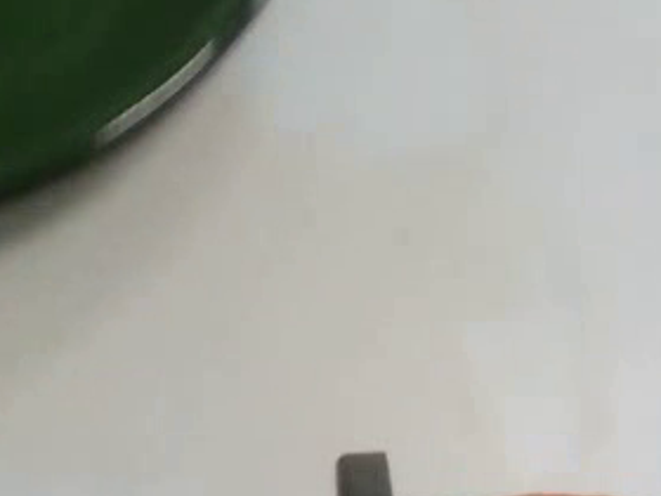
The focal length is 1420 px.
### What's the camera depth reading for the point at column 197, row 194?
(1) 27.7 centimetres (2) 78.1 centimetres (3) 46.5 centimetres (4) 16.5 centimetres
1

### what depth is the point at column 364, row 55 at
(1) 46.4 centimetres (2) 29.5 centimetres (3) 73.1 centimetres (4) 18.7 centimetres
2

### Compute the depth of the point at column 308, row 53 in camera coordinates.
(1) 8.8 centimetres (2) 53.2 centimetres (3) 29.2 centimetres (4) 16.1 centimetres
3

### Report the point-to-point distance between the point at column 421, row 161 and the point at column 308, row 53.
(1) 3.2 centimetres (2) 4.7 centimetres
1

